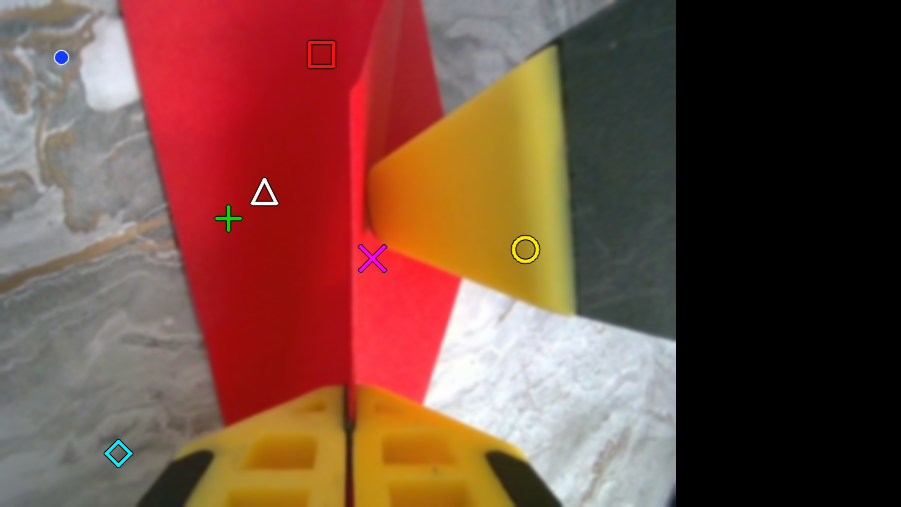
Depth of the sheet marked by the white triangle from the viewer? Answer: about 3.9 in
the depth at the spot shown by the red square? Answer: about 4.3 in
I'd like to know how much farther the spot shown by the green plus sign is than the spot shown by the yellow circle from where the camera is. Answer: about 1.3 in
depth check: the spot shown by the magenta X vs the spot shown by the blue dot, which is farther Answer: the spot shown by the magenta X
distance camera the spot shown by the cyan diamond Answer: about 3.1 in
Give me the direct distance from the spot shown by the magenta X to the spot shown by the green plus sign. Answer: about 1.7 in
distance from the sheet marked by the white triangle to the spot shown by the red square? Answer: about 1.7 in
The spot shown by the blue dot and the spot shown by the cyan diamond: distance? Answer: about 3.0 in
